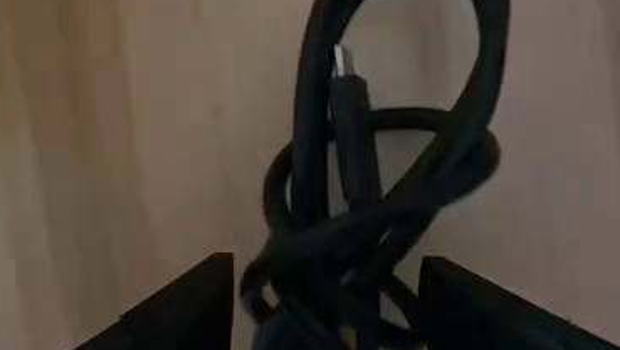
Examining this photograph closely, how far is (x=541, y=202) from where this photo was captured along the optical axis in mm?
133

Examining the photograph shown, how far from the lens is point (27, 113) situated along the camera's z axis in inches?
5.08

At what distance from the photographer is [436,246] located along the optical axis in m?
0.132

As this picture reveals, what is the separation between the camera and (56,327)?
130 mm

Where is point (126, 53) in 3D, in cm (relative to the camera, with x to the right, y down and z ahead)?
(-4.4, -2.9, 12.9)

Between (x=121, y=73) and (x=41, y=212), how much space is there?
3.9 cm

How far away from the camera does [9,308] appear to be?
0.130 m

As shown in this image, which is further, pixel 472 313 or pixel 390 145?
pixel 390 145

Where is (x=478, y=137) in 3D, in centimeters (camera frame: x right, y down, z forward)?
(3.2, -0.7, 10.6)

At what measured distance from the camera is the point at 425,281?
4.11 inches

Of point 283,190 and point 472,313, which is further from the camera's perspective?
point 283,190

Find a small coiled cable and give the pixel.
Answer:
[377, 202]

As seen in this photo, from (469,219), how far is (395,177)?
0.068ft

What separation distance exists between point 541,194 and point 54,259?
0.392ft

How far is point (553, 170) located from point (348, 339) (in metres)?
0.064

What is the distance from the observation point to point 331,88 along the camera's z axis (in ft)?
0.379

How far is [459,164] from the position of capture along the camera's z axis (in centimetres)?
10.7
